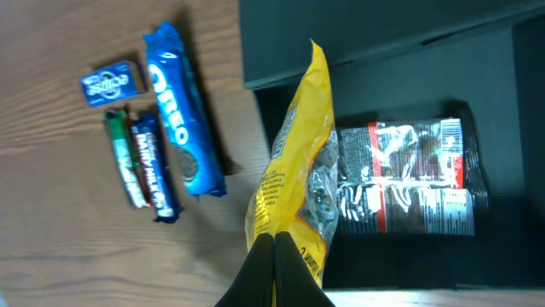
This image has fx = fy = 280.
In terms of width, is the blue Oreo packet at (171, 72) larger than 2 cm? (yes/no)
yes
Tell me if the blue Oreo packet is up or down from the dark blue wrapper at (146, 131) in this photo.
up
